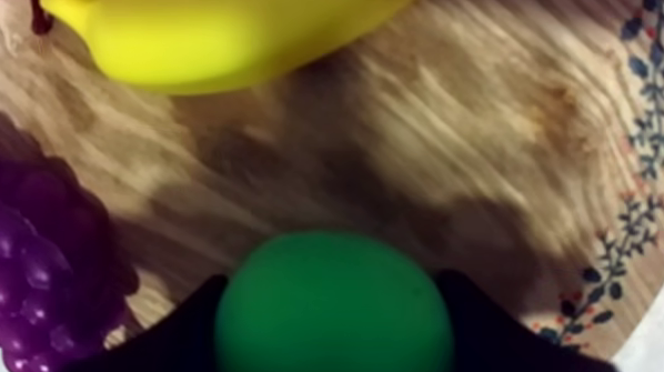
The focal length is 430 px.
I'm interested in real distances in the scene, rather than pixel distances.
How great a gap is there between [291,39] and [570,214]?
8.9 cm

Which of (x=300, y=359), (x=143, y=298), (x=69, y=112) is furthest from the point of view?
(x=143, y=298)

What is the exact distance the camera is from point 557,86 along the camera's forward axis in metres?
0.099

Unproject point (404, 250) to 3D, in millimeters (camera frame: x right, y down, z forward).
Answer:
(21, 19, 125)

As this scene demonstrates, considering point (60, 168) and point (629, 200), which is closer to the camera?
point (629, 200)

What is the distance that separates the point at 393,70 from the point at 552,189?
54 mm

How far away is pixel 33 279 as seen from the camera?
0.105 meters

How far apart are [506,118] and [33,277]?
5.60 inches

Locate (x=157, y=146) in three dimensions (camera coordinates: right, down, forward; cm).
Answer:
(-5.4, -1.2, 12.6)

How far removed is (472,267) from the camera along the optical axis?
0.123 m

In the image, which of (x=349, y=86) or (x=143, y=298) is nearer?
(x=349, y=86)

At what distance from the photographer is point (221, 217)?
0.429 ft

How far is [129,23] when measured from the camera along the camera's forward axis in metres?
0.086

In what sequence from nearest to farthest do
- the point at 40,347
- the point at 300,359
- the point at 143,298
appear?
the point at 300,359 < the point at 40,347 < the point at 143,298

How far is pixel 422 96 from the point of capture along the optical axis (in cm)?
10.9

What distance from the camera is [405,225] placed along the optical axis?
0.123 metres

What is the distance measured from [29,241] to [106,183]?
0.116 feet

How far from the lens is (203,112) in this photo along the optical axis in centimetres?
12.0

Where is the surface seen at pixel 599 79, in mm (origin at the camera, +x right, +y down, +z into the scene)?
(69, -28, 94)

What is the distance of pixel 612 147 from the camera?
0.099m

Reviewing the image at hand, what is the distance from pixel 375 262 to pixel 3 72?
150 mm

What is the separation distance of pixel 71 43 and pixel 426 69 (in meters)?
0.112
